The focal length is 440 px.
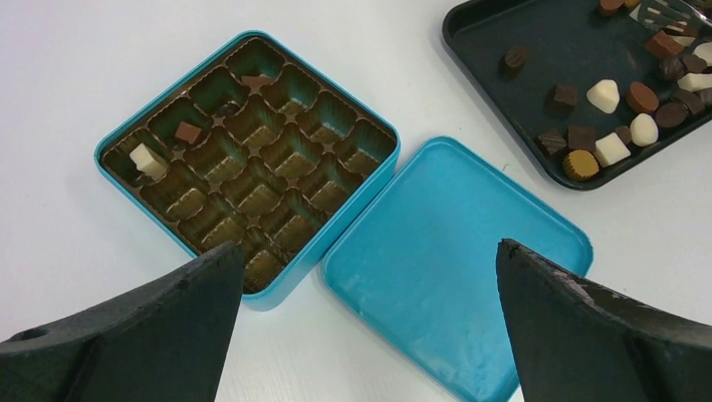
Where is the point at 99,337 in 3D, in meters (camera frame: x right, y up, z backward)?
(-0.042, -0.023, -0.073)

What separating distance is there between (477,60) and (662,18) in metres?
0.228

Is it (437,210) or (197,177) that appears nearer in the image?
(197,177)

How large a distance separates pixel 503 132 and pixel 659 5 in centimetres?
25.9

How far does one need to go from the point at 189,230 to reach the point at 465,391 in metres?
0.256

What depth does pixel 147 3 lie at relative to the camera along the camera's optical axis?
473 millimetres

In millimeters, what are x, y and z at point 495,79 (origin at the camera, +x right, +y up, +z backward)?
(149, 129, -452)

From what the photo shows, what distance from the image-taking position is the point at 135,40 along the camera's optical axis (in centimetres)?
45.3

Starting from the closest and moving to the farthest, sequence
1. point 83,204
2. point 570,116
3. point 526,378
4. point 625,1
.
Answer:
point 526,378 → point 83,204 → point 570,116 → point 625,1

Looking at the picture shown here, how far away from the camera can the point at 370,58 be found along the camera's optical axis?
0.456 meters

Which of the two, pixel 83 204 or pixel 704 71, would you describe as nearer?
pixel 83 204

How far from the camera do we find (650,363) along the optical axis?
6.4 centimetres

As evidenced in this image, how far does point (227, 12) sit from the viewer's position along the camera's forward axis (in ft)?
1.545

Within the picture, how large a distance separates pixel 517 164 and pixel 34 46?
1.639 feet

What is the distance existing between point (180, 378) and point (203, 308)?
0.059 feet

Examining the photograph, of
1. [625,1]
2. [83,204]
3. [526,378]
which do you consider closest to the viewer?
[526,378]

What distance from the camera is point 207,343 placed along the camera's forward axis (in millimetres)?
116

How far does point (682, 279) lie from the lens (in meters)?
0.380

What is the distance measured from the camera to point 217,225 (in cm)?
37.0

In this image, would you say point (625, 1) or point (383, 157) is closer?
point (383, 157)

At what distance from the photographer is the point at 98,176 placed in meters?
0.396

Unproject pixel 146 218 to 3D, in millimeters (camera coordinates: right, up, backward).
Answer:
(-181, -15, -383)

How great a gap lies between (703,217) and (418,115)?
29.5 cm
